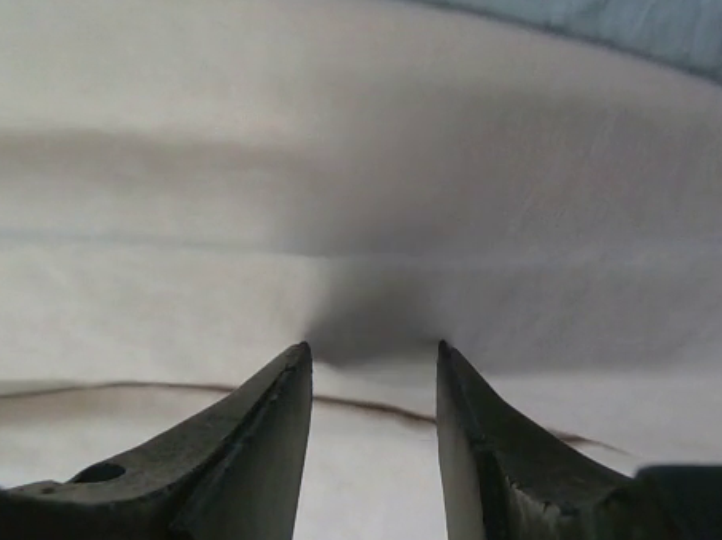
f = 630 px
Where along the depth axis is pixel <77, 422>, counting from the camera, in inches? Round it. 7 inches
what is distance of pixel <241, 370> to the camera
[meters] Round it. 0.17 meters
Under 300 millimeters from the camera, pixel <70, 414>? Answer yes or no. Yes
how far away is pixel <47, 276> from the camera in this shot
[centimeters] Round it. 15 centimeters
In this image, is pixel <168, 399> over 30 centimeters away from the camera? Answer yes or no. No
